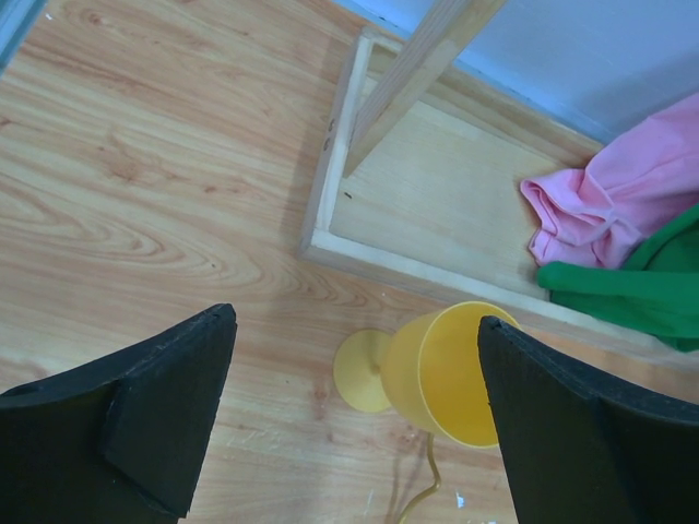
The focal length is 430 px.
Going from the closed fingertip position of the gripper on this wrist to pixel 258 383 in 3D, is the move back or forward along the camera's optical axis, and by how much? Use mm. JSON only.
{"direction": "forward", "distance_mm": 206}

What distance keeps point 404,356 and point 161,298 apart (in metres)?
0.207

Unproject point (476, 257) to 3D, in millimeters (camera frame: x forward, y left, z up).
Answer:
(464, -131, 10)

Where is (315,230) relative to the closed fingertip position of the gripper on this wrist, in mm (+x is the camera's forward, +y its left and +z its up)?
(200, 33, 47)

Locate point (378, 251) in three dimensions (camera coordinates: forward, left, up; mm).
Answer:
(367, -19, 12)

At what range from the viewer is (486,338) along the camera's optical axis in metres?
0.138

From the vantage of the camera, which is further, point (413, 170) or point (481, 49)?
point (481, 49)

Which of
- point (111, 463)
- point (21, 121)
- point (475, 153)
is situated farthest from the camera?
point (475, 153)

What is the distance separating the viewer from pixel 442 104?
18.82 inches

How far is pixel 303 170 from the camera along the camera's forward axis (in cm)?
41.5

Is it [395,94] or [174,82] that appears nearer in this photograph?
[395,94]

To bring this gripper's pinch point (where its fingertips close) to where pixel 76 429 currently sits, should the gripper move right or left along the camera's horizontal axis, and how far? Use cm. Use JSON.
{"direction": "left", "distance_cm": 4.4}

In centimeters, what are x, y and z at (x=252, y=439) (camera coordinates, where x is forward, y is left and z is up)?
(34.4, 8.4, -14.1)

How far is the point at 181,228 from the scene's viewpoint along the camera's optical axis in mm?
361

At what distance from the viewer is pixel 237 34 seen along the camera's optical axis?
0.422 metres

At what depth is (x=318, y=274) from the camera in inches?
15.63

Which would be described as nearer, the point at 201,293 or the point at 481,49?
the point at 201,293

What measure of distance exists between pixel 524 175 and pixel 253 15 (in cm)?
35.3

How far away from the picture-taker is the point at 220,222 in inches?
14.75

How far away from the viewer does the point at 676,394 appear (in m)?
0.538

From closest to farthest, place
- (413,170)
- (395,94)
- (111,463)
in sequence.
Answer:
(111,463), (395,94), (413,170)

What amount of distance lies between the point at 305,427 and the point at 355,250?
0.156m

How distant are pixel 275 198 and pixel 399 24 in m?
0.292

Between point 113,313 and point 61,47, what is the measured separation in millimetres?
234

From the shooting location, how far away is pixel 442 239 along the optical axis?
453mm

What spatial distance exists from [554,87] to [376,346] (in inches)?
16.70

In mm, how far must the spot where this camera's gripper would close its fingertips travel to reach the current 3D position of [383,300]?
268
